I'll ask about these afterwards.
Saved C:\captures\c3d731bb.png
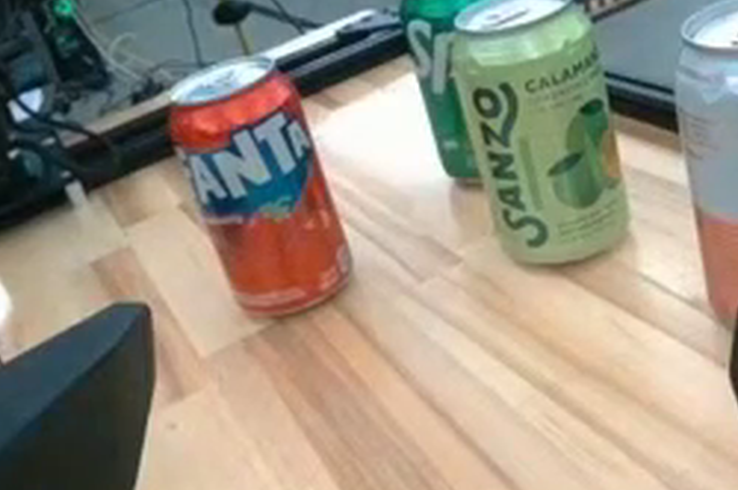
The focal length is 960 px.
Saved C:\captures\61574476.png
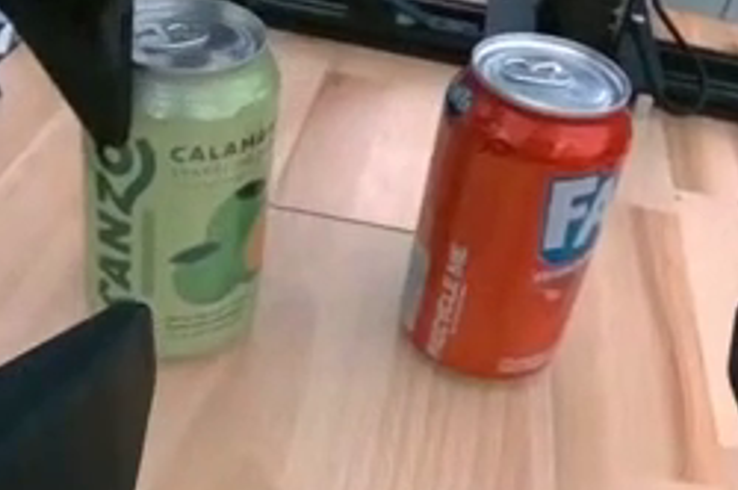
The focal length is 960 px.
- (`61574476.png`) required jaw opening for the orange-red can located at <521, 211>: 6 centimeters
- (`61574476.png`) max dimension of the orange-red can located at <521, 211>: 13 centimeters
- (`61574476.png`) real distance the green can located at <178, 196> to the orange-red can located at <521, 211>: 11 centimeters
